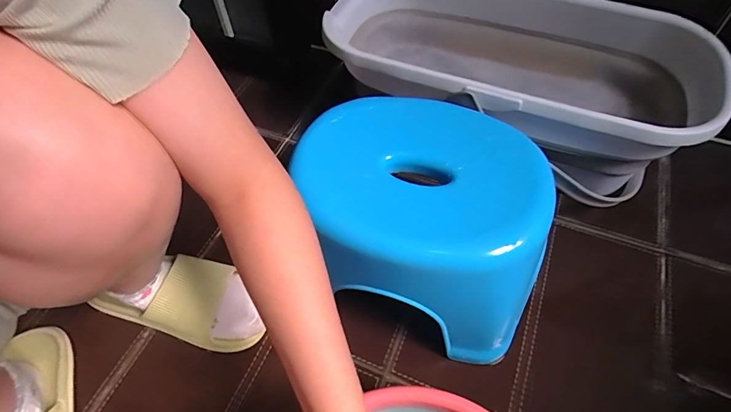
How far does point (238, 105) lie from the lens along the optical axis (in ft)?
0.974

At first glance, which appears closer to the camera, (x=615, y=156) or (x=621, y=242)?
(x=615, y=156)

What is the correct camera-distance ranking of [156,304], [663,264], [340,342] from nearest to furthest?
[340,342] → [156,304] → [663,264]

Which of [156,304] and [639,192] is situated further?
[639,192]

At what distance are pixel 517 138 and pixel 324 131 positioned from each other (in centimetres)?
21.1

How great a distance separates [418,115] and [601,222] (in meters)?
0.352

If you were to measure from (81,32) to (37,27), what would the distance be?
0.057 feet

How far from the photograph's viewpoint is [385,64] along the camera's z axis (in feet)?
1.747

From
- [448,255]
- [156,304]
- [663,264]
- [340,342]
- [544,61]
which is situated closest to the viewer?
[340,342]

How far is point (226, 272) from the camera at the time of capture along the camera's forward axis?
54.4cm

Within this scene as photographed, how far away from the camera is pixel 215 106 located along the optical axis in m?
0.280

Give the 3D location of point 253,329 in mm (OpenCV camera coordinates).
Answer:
(-139, 152, 506)

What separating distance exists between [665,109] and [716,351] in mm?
341

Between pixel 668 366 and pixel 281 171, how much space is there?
2.016 feet

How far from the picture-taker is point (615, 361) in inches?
24.46

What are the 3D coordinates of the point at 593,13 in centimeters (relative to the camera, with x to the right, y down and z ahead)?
(34.3, -28.9, 61.4)

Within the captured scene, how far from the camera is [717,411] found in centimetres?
56.4

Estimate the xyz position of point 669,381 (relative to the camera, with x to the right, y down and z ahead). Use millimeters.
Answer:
(437, 252, 588)

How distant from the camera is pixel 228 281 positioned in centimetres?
53.5

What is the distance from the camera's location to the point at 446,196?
41.9 cm

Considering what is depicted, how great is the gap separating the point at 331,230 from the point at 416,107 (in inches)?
7.42

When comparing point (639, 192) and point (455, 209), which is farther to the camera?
point (639, 192)

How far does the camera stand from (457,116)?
470 mm
